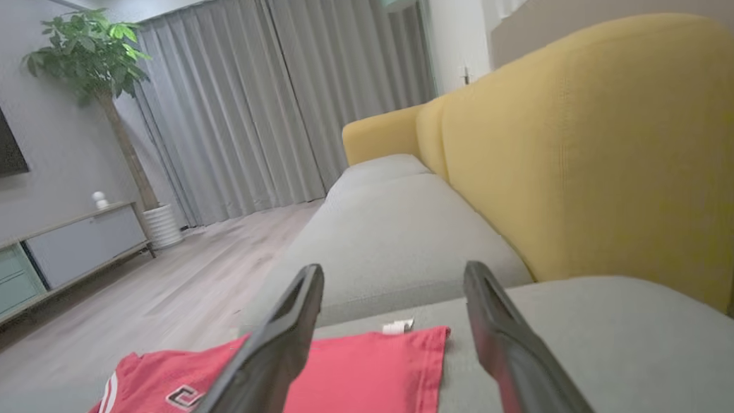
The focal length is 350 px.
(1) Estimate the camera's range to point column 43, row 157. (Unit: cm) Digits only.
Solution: 260
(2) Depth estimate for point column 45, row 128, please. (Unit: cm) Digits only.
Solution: 269
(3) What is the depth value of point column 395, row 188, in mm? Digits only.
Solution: 1346
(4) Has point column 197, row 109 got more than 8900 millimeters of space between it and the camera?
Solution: No.
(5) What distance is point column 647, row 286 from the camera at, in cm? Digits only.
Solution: 39
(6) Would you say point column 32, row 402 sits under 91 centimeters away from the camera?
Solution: Yes.
